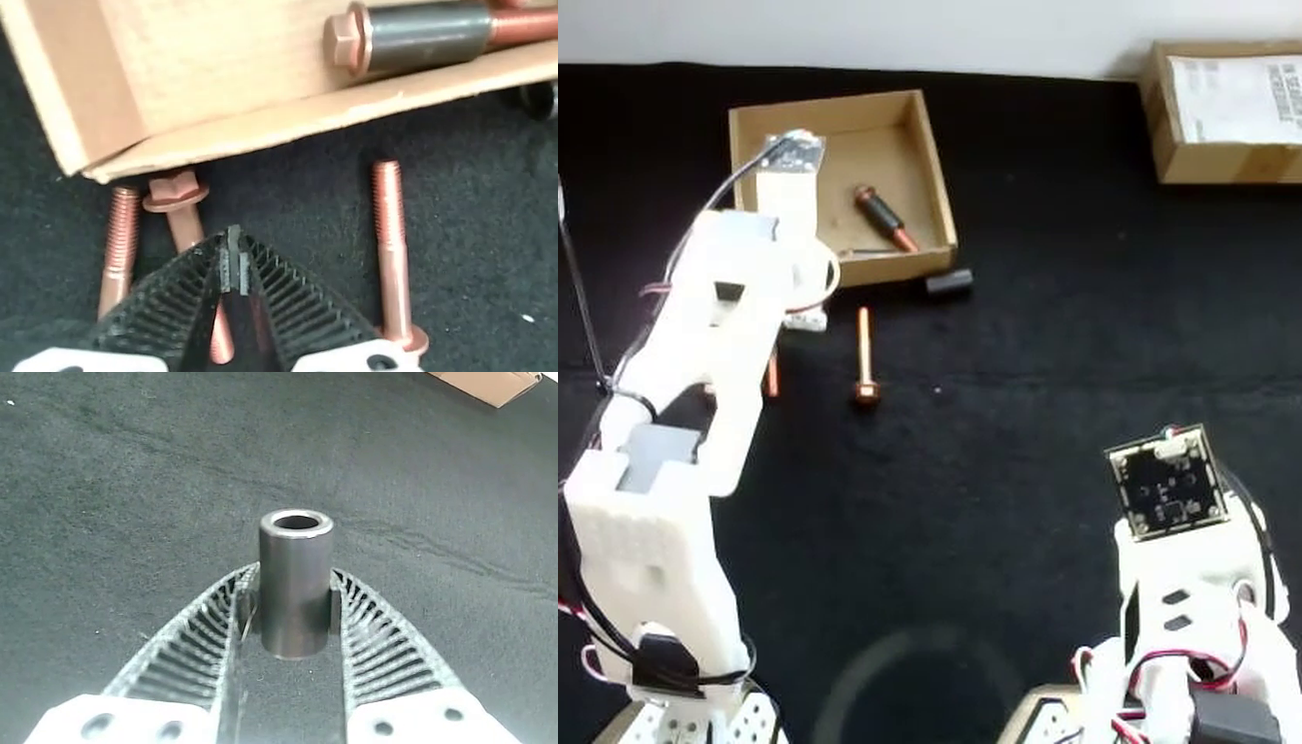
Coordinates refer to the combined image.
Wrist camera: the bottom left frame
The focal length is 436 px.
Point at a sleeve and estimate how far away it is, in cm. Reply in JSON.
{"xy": [296, 570], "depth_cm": 11.5}
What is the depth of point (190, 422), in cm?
27.7
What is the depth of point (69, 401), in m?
0.24
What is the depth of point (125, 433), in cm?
25.3
